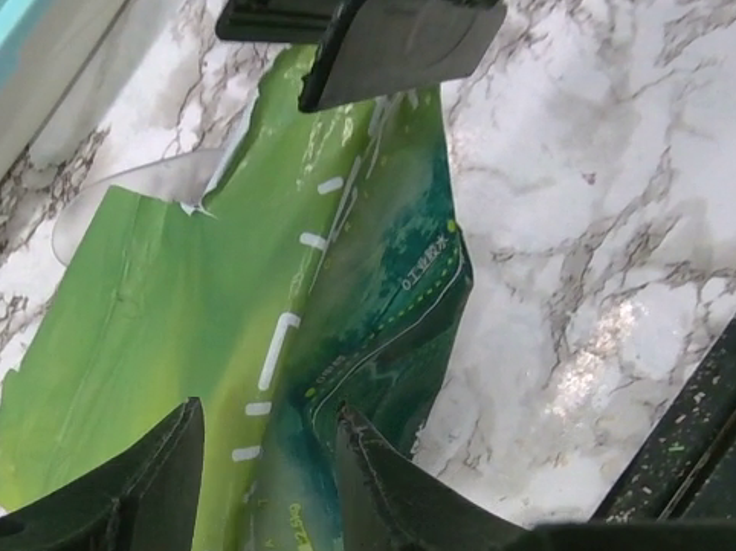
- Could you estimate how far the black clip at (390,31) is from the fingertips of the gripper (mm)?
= 89
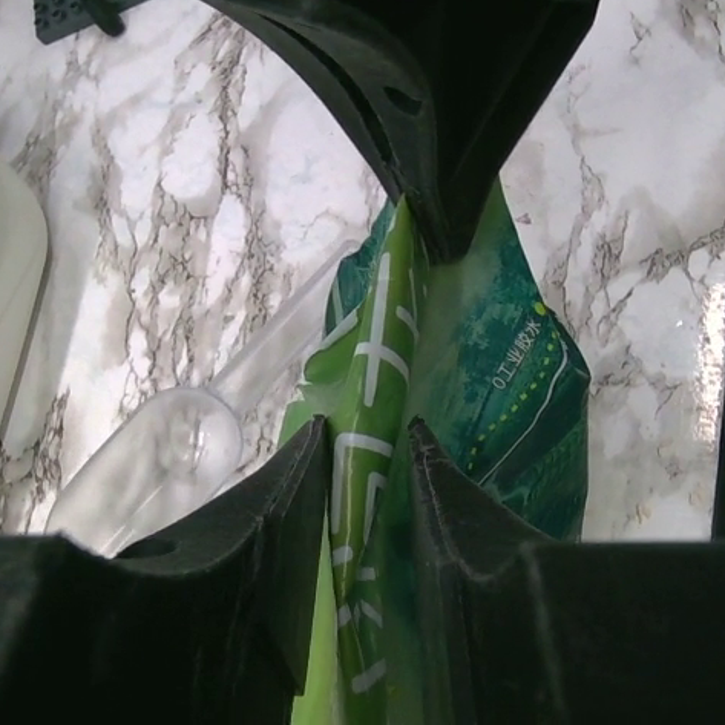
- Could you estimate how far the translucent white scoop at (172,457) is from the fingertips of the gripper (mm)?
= 239
